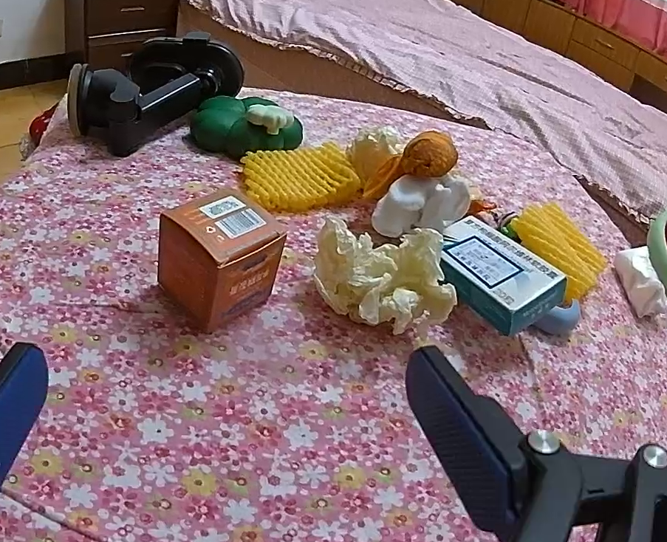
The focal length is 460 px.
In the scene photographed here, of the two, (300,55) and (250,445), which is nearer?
(250,445)

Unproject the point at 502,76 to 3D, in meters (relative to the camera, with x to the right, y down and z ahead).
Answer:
(0.522, -0.540, 1.184)

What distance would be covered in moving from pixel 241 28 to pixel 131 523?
1.48 m

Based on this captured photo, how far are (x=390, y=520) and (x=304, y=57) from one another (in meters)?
1.24

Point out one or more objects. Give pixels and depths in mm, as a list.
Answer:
- teal box [504, 277]: 245 mm
- orange box [221, 263]: 187 mm
- table [235, 470]: 168 mm
- crumpled tissue [381, 277]: 231 mm

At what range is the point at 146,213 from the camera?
0.27 m

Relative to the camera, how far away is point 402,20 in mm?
1543

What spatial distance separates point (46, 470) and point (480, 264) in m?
0.24

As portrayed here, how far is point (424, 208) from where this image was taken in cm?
25.7

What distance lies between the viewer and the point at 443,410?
3.87 inches

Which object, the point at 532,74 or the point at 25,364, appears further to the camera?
the point at 532,74

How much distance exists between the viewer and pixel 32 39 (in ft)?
4.73

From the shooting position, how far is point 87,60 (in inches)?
55.69

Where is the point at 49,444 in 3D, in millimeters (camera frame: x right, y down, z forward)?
(-109, 75, 148)

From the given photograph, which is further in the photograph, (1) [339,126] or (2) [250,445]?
(1) [339,126]

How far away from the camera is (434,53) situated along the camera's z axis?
1138mm

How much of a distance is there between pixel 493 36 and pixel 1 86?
2.26 metres

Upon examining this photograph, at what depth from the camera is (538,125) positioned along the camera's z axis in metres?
0.90
